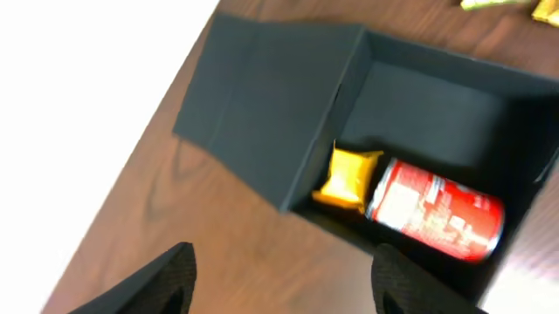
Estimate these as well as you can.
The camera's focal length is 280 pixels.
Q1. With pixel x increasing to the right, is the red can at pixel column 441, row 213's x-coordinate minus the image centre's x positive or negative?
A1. positive

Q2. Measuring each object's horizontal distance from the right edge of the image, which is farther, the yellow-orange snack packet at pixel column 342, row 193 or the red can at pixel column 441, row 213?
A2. the yellow-orange snack packet

